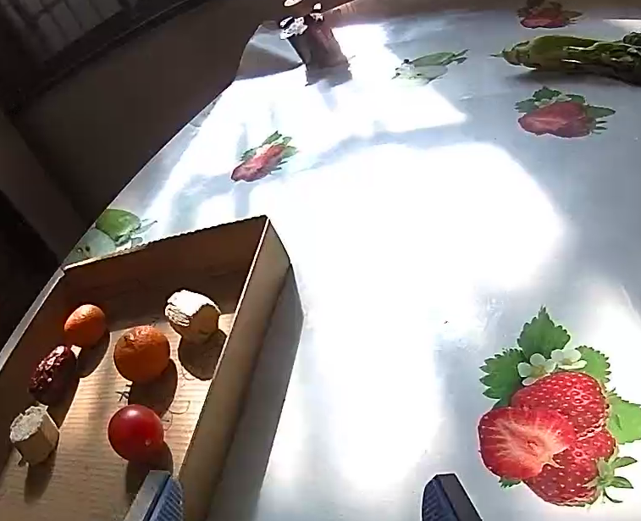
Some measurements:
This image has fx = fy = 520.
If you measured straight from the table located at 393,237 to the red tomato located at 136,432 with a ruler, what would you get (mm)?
184 millimeters

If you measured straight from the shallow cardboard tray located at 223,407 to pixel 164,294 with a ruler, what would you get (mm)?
148 millimeters

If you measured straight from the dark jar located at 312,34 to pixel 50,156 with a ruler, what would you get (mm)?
1717 millimeters

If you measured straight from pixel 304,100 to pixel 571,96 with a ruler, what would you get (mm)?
294 millimeters

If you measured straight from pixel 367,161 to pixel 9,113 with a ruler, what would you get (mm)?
1926 millimeters

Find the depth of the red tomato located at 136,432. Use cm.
23.9 centimeters

